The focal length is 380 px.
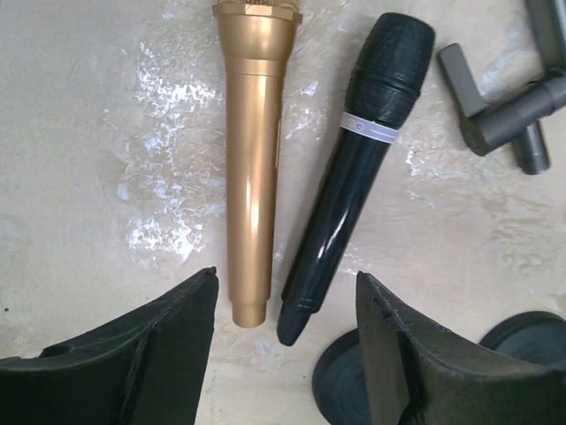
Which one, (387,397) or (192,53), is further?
(192,53)

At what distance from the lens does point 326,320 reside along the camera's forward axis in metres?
0.307

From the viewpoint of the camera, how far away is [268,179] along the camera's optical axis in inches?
9.32

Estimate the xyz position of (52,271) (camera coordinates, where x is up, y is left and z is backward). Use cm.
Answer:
(-4.1, 16.1, -27.5)

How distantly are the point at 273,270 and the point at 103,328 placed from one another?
0.664 ft

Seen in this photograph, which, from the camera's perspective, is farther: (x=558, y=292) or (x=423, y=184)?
(x=558, y=292)

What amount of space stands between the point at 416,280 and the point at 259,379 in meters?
0.155

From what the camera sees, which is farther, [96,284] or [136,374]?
[96,284]

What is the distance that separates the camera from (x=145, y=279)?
11.13 inches

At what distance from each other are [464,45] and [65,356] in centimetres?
28.2

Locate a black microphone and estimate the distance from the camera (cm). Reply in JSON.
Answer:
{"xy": [351, 168], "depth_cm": 23.9}

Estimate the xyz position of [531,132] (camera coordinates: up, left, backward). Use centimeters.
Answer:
(5.6, -17.3, -25.2)

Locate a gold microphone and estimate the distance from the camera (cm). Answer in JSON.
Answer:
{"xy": [253, 168], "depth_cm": 23.0}

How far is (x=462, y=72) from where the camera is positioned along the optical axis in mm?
245

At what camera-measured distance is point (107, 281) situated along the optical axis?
280mm

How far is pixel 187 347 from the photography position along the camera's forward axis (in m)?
0.109

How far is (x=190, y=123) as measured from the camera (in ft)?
0.829

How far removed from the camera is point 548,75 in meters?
0.245

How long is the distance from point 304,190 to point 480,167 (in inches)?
5.36
